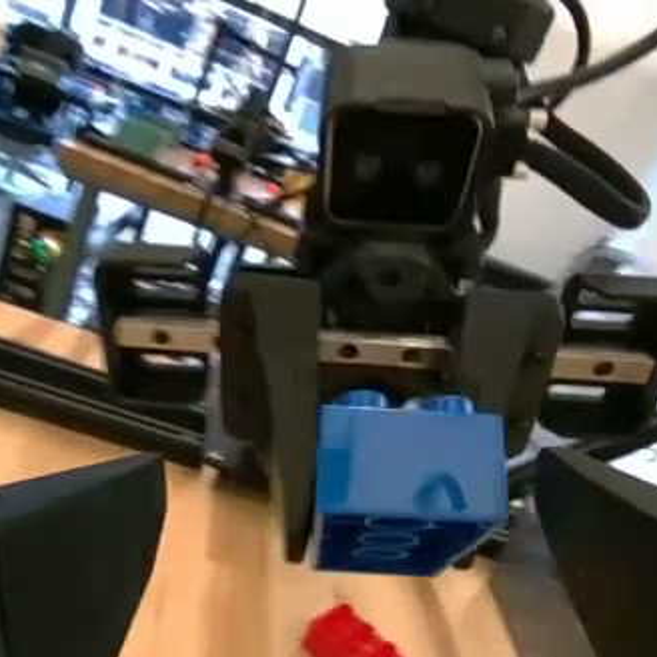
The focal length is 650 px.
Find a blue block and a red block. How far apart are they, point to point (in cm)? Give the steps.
Blue block: pixel (411, 461), depth ≈ 12.7 cm
Red block: pixel (345, 643), depth ≈ 36.1 cm
Gap across the image ≈ 13.6 cm
Depth gap = 36.1 - 12.7 = 23.4 cm
Distance = sqrt(gap across the image^2 + depth gap^2) = sqrt(13.6^2 + 23.4^2) = 27.1 cm
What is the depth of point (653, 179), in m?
4.10
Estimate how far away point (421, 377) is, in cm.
21.7
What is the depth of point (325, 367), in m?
0.22
